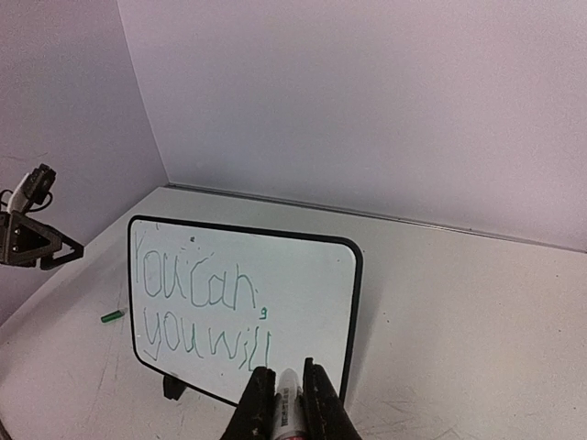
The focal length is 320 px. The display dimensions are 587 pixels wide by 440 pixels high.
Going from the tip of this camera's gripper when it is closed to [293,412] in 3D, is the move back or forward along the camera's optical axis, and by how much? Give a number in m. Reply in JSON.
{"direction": "back", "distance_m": 0.024}

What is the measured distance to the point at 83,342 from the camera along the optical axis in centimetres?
44.4

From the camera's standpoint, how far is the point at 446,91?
445 millimetres

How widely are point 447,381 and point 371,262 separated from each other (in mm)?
242

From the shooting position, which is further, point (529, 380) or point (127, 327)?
point (127, 327)

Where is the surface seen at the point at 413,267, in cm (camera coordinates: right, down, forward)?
(20.9, 7.6, 49.3)

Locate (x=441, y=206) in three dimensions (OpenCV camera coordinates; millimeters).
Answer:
(304, -29, 572)

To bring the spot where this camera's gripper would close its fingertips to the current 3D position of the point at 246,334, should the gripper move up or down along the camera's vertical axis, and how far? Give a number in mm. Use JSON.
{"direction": "down", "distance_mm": 65}

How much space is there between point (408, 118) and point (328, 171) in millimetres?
208

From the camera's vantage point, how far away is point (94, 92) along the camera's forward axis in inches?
25.54

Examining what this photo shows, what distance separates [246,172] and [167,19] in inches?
16.81

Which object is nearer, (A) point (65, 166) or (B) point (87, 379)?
(B) point (87, 379)

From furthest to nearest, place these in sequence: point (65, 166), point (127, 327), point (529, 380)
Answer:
1. point (65, 166)
2. point (127, 327)
3. point (529, 380)

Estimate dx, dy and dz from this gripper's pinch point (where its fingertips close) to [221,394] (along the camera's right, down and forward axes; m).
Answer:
(-0.079, 0.152, 0.234)

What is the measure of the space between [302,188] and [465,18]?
19.17 inches

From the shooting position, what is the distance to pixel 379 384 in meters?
0.34

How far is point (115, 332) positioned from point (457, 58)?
0.72 m

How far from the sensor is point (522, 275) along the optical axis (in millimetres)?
425

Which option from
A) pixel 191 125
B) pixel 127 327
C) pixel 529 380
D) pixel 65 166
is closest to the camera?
pixel 529 380

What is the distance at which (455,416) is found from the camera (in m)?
0.28

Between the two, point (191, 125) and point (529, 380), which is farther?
point (191, 125)

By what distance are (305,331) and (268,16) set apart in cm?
53.5

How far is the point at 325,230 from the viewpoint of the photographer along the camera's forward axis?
61.0cm

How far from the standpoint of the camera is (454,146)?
0.49 m

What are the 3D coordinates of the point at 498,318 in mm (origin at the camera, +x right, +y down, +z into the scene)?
(308, 142, 375)

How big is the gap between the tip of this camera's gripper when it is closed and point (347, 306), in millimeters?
180

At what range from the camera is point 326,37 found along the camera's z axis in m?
0.48
